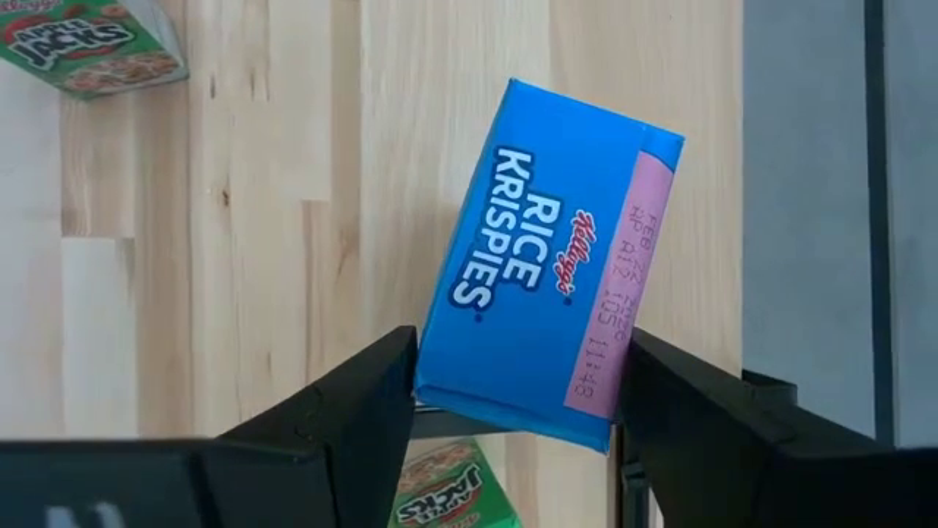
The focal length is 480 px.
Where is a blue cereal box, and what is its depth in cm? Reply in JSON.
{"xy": [559, 226], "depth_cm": 9.5}
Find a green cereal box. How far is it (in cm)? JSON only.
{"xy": [95, 46], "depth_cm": 26.3}
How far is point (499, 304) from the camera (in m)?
0.09
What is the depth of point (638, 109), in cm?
23.6
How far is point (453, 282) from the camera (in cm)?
9.3
